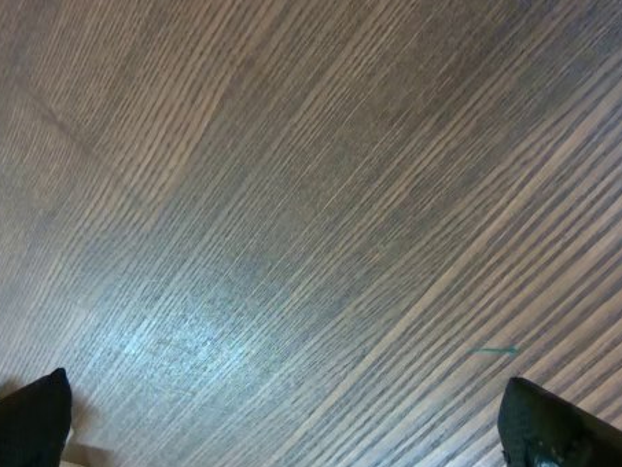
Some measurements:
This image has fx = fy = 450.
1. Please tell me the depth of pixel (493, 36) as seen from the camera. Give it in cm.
around 16.6 centimetres
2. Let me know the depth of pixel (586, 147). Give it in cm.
around 16.6 centimetres
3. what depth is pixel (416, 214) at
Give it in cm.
around 18.5 centimetres
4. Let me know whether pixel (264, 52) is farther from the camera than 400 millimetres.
no
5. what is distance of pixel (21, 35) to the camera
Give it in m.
around 0.211 metres
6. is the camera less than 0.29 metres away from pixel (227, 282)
yes
